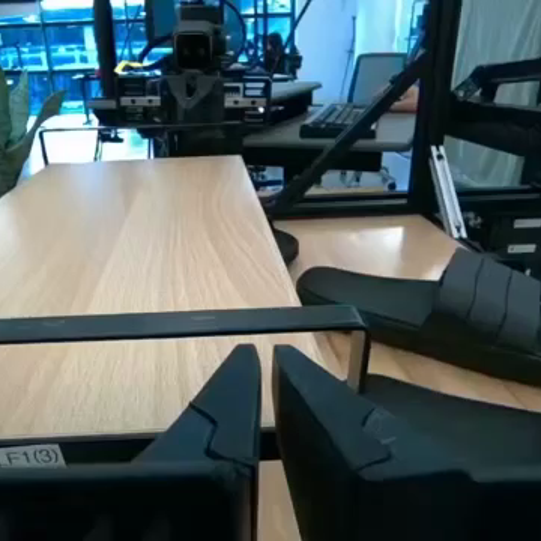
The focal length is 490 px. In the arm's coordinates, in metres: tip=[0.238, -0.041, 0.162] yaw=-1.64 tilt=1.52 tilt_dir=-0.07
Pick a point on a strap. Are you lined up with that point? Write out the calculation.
Strap: pixel (487, 307)
Where the gripper would land if lowered straight down: below the image
Gap right in the image ≈ 0.204 m
Gap up in the image ≈ 0.258 m
Image right, in the arm's axes = (cos(yaw), sin(yaw)) = (cos(-1.64), sin(-1.64)) = (-0.069, -0.998)
Image up, in the arm's axes = (-sin(yaw), cos(yaw)) = (0.998, -0.069)
Move = gap right · image right + gap up · image up = 0.204 · (-0.069, -0.998) + 0.258 · (0.998, -0.069) = (0.243, -0.221) m
Target = tip + move = (0.238, -0.041) + (0.243, -0.221) = (0.481, -0.262) m
Length of the move = √(0.243² + (-0.221)²) = 0.328 m
Lined up (within 0.02 m)? 0.328 ≥ 0.02, so no
